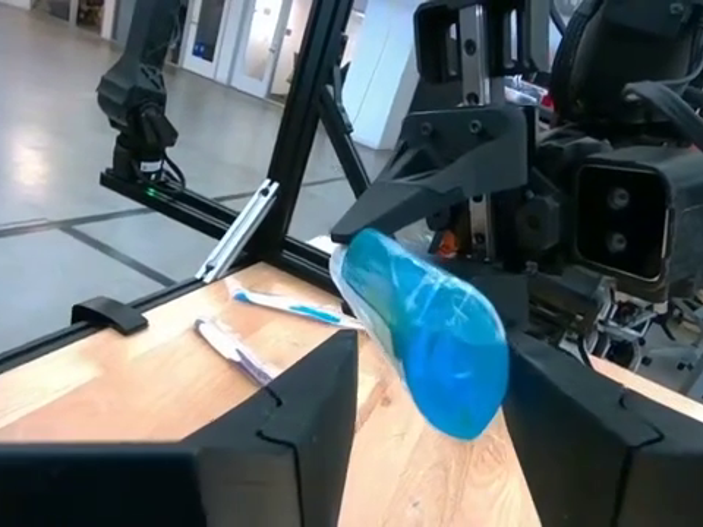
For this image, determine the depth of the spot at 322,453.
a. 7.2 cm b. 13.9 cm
a
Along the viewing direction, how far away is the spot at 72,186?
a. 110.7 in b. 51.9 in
a
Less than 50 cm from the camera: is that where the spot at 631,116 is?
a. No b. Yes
b
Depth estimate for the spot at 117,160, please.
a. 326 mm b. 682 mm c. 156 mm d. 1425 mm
b
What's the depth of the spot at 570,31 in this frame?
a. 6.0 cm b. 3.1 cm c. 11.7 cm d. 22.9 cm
d
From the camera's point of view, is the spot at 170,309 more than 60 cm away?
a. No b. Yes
a
